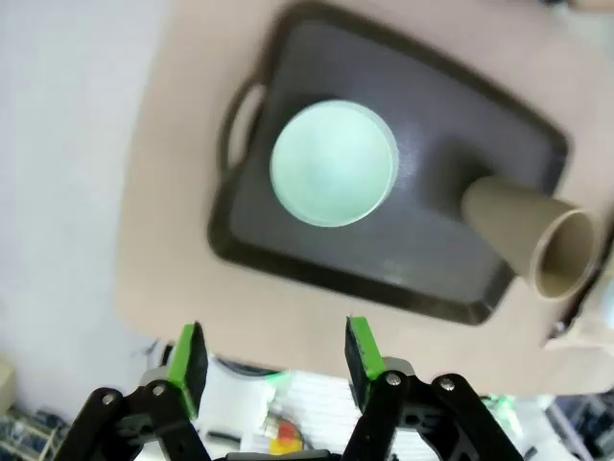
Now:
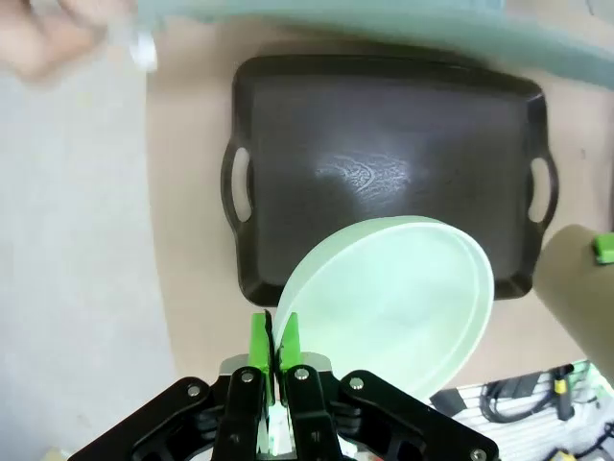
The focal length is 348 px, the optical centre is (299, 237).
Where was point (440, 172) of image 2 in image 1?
[446, 185]
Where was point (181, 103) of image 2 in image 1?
[205, 19]
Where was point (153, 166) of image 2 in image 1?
[151, 78]
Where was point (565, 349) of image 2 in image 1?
[492, 381]
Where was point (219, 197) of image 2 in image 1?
[213, 133]
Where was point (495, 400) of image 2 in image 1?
hidden
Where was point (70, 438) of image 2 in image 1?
out of view
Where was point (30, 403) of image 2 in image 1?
out of view
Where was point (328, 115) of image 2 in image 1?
[358, 88]
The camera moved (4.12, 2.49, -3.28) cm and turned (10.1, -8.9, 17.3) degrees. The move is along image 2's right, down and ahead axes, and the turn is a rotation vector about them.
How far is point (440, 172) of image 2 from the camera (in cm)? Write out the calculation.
In image 1: (446, 185)
Lens distortion: too large to triangulate
Depth ~ 39.4 cm
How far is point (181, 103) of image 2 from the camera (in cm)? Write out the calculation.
In image 1: (205, 19)
Lens distortion: too large to triangulate
Depth ~ 38.6 cm
